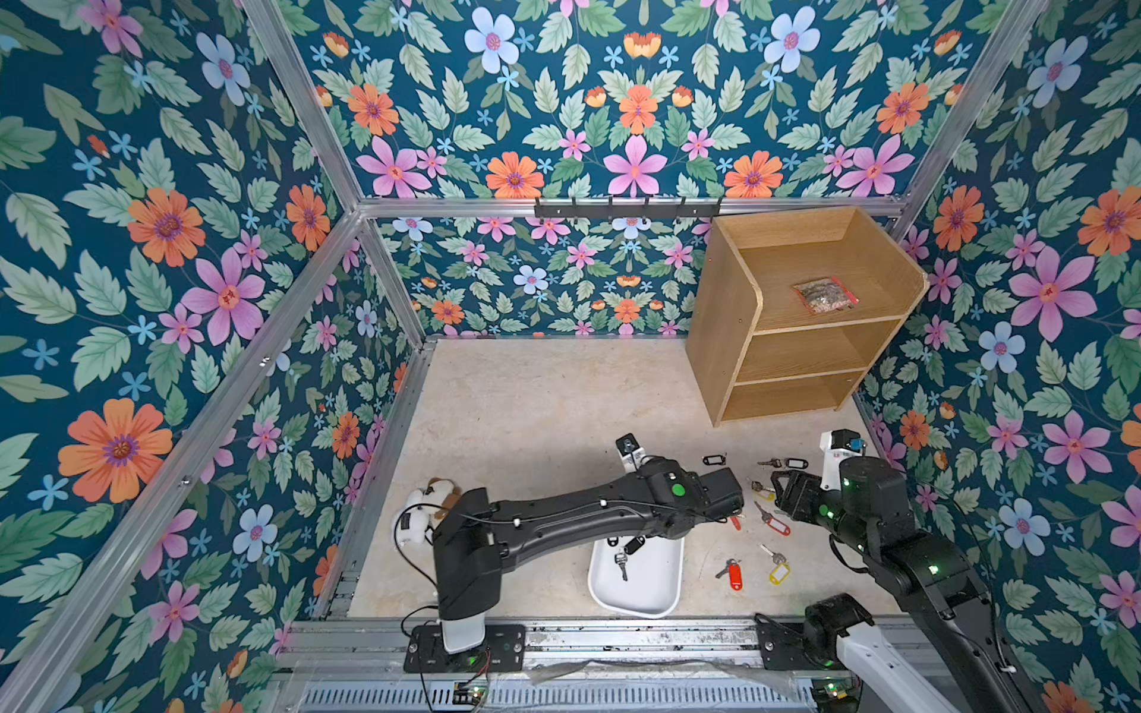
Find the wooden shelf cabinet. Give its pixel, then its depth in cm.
(783, 317), 81.8 cm
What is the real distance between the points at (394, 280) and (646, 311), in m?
0.655
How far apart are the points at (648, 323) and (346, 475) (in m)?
0.831
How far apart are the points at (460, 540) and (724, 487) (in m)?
0.332
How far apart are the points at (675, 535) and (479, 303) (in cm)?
86.4
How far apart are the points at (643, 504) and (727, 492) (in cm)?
13.8
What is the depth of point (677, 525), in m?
0.517
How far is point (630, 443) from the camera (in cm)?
66.7
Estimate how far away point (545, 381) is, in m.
1.138
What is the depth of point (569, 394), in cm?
111.4
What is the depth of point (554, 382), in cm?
113.9
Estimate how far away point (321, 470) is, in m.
0.868
